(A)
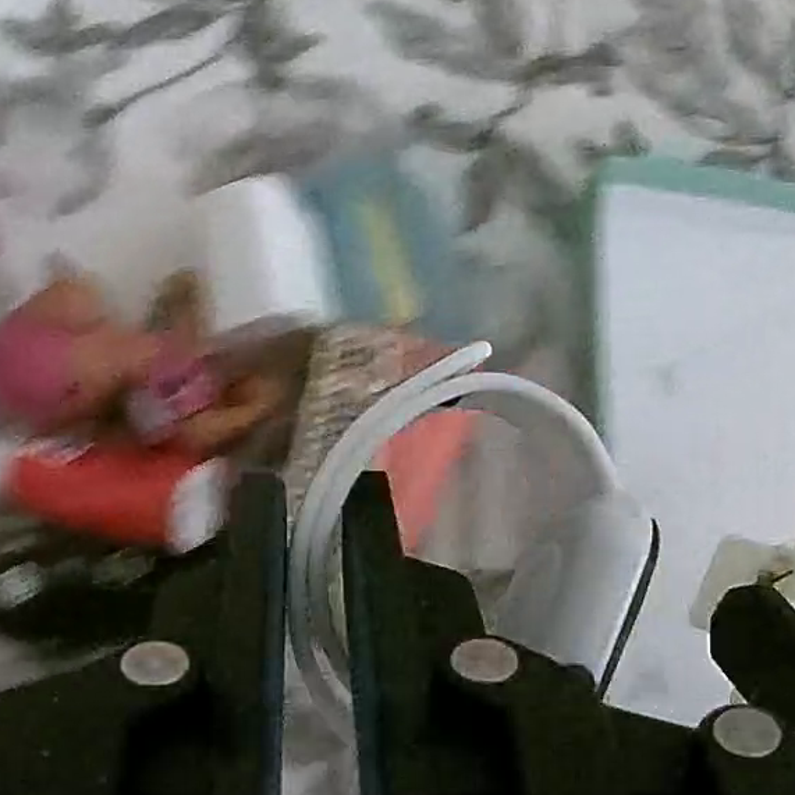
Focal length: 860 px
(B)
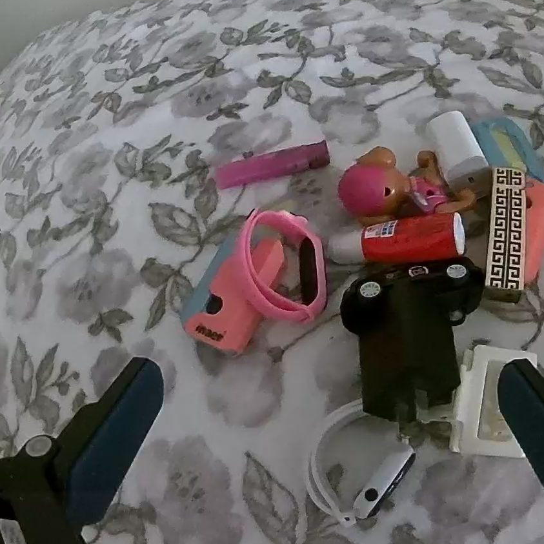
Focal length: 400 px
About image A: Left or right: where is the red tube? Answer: Left
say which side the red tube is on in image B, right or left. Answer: Right
